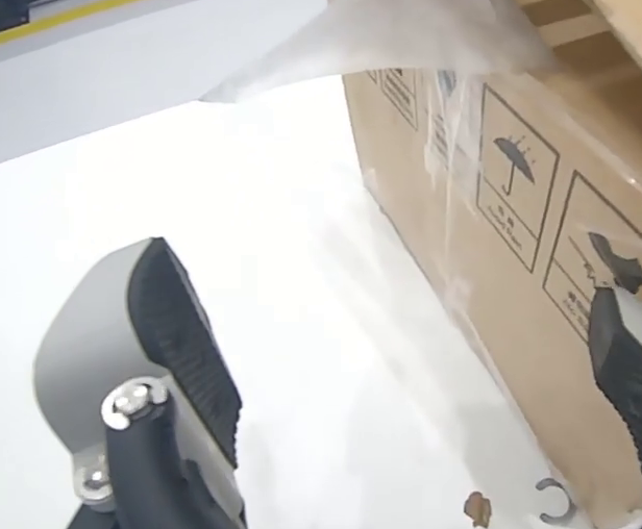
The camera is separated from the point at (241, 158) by 0.362m.
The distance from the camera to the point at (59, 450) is 0.262m.
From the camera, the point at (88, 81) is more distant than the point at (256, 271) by 1.368m.
